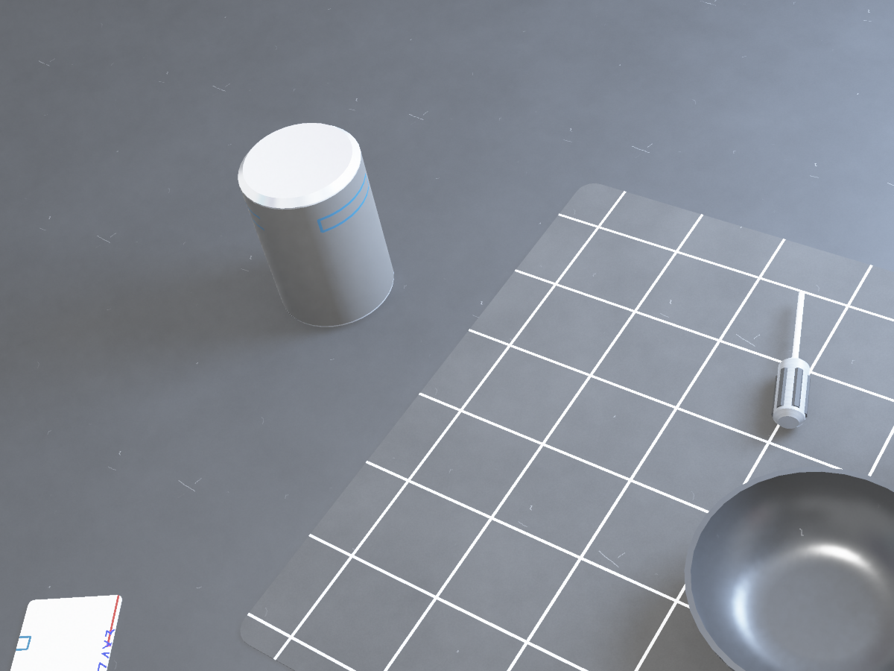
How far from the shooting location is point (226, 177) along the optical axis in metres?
0.96

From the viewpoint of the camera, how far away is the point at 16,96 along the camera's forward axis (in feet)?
3.52

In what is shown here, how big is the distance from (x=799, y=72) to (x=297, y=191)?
1.259 ft

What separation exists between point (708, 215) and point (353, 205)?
0.766 ft

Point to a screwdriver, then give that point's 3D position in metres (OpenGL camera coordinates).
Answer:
[792,382], at (0.189, -0.026, -0.737)

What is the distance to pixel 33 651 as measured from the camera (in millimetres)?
722

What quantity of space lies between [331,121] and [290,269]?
0.697ft

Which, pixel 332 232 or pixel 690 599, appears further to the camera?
pixel 332 232

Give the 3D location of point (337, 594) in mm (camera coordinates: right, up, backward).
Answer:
(-58, -138, -715)

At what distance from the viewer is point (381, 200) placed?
919mm

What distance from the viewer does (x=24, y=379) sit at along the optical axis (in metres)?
0.86

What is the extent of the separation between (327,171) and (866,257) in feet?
1.08

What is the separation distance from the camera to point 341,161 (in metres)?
0.78

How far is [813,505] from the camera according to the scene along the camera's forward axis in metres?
0.68

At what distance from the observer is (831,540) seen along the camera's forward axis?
68.1cm

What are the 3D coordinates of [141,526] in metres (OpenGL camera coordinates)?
(-0.174, -0.109, -0.767)

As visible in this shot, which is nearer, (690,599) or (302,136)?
(690,599)

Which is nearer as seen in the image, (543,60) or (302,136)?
(302,136)
